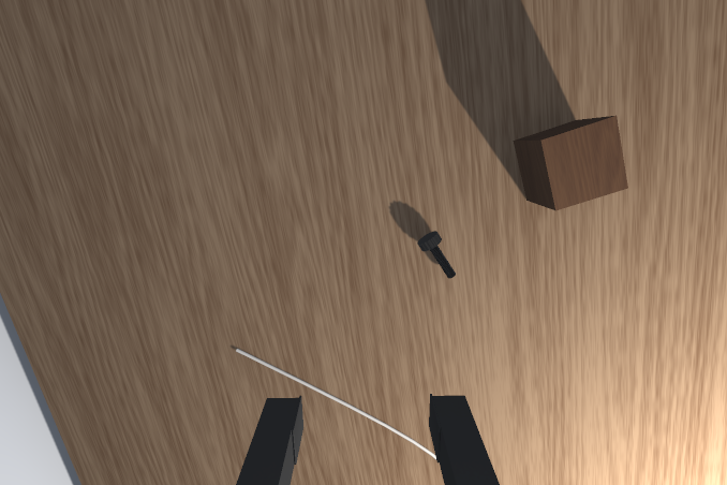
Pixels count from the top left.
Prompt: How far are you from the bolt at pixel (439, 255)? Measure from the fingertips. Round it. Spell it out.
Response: Eight inches

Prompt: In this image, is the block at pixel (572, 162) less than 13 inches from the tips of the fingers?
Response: Yes

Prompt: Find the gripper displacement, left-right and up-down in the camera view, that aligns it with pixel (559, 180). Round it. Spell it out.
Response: Right: five inches / up: two inches

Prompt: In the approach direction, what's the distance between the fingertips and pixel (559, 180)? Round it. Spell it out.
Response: Six inches

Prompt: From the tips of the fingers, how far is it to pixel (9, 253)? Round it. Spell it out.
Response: Fifteen inches

